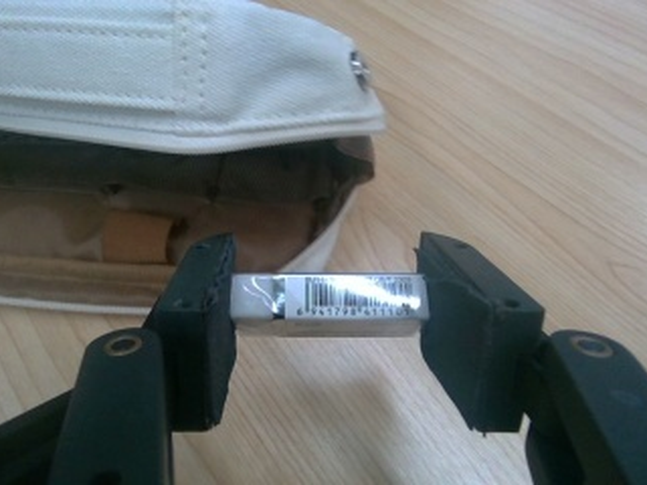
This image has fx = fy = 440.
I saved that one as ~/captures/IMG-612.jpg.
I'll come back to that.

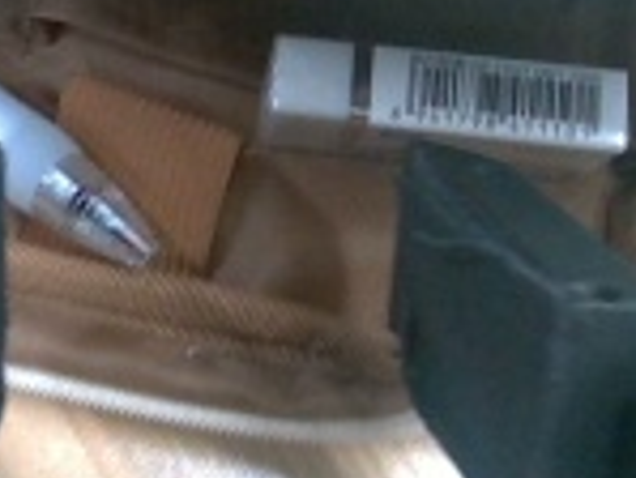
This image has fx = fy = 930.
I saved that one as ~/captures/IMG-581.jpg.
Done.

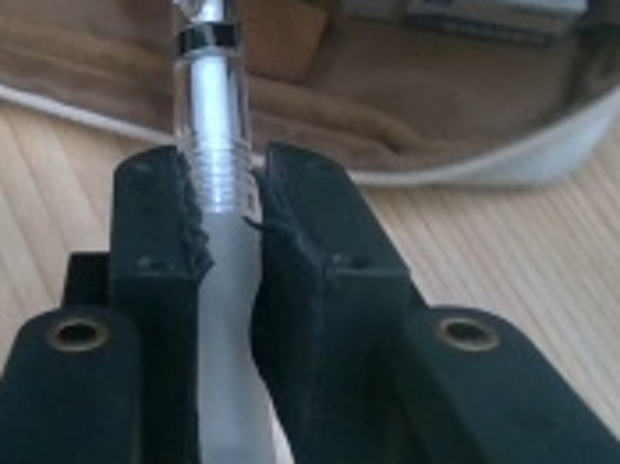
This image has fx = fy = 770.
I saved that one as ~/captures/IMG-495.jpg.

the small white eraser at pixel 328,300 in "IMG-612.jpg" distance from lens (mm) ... 83
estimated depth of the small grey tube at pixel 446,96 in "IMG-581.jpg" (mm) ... 120
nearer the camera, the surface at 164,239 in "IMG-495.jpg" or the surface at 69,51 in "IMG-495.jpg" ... surface at 164,239 in "IMG-495.jpg"
